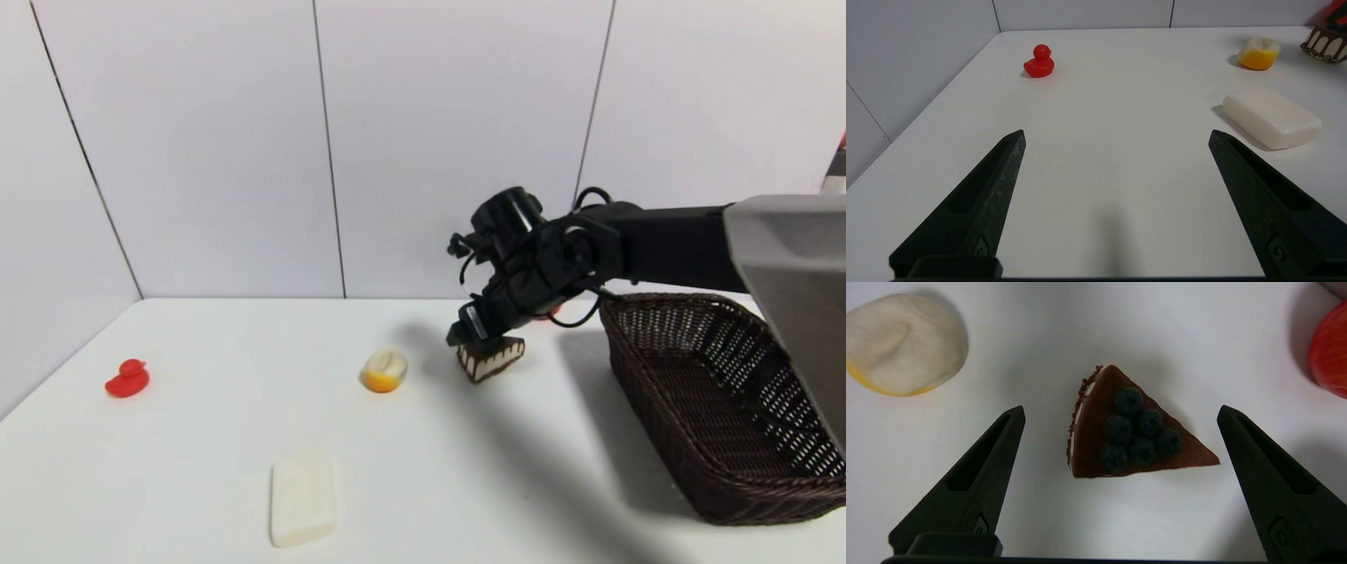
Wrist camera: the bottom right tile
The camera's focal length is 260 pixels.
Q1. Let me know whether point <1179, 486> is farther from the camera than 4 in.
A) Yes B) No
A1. A) Yes

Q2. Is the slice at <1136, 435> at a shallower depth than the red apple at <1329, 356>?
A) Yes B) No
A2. A) Yes

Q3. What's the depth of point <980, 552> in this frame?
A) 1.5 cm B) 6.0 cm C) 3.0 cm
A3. B) 6.0 cm

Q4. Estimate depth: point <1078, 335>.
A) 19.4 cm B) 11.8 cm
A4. A) 19.4 cm

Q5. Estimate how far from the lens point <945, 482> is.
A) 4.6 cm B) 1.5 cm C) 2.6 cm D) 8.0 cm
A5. D) 8.0 cm

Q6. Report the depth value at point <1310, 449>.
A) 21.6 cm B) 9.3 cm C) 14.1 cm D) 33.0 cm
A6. A) 21.6 cm

